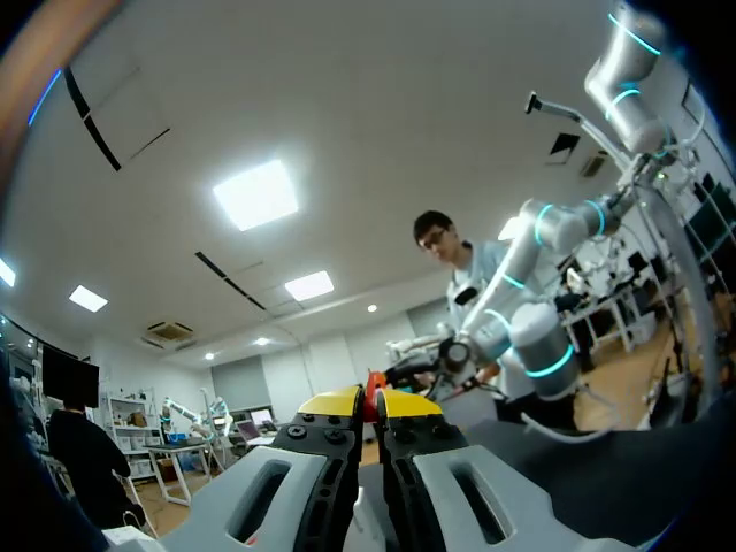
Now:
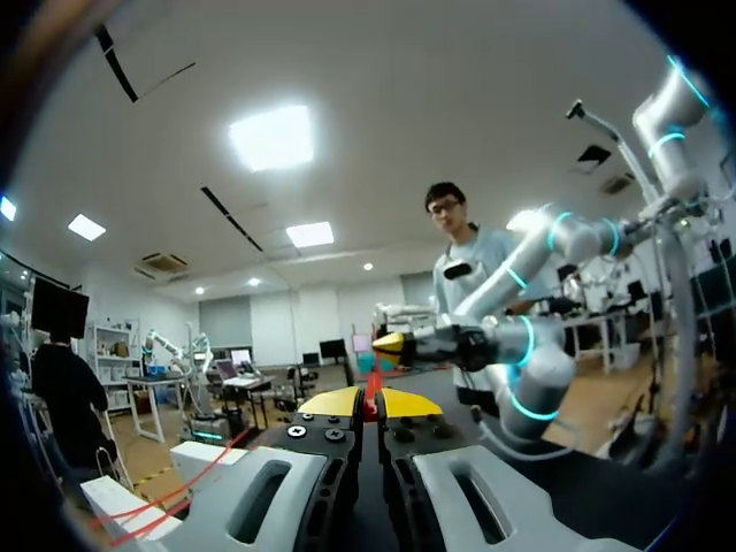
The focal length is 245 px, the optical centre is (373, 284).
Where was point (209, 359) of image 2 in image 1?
[230, 422]
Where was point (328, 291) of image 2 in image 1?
[337, 339]
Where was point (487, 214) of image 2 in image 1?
[475, 231]
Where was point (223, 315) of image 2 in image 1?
[237, 378]
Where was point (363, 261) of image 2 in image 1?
[367, 304]
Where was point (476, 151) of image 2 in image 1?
[452, 171]
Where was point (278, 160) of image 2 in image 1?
[265, 217]
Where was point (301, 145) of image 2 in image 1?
[285, 198]
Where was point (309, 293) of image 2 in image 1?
[319, 345]
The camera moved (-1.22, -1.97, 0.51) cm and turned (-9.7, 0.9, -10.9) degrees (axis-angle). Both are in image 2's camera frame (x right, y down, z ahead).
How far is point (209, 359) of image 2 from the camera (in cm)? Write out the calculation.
In image 1: (230, 422)
Lens distortion: too large to triangulate
Estimated depth ≈ 260.4 cm
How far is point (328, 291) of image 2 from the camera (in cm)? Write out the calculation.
In image 1: (337, 339)
Lens distortion: small
Corrected for the turn = (337, 339) rotated by (9.7, -0.9, 10.9) degrees = (328, 289)
Shift in y = 289 - 291 = -2 px, too small to triangulate
Estimated depth ≈ 530.0 cm
